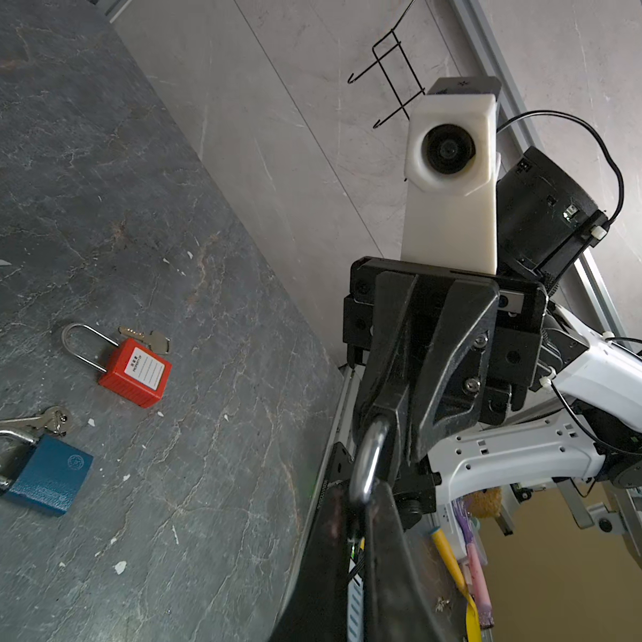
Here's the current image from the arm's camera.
Operator: Stretching a string straight from the camera to each, which of the silver shackle seen at (370, 461) or the blue padlock seen at (45, 472) needs more string?
Robot: The blue padlock
Operator: Is the gripper's left side, from the camera's view, the side facing the blue padlock seen at (45, 472)?
Robot: Yes
Operator: If a marble started at the blue padlock seen at (45, 472) and rolled straight toward the right edge of the photo, would it cross the photo's centre line?
Robot: Yes
Operator: When rendering a z-buffer whose values increase with distance from the camera, which has the larger value, the silver shackle seen at (370, 461) or the blue padlock seen at (45, 472)?
Robot: The blue padlock
